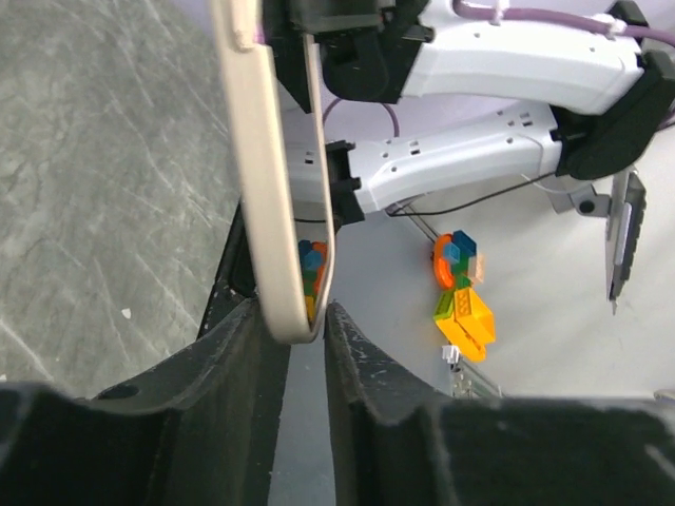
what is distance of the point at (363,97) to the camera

32.2cm.

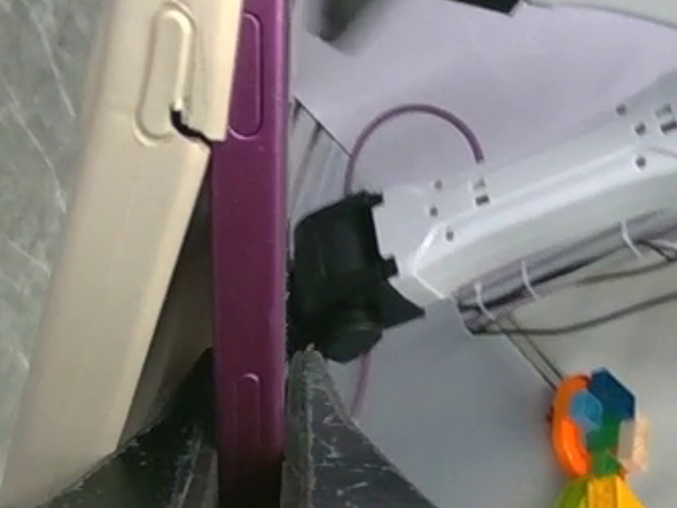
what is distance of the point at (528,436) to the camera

91.1cm.

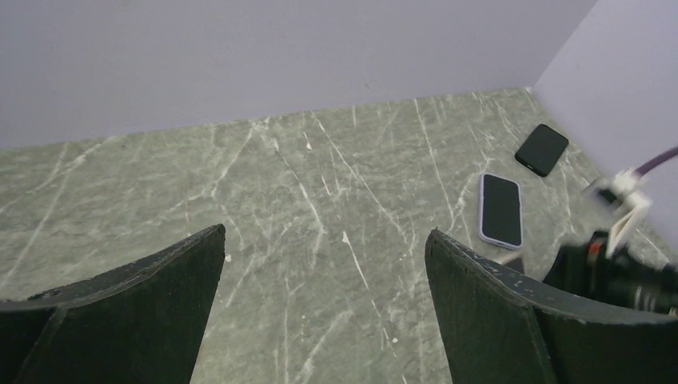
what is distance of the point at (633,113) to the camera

69.6cm.

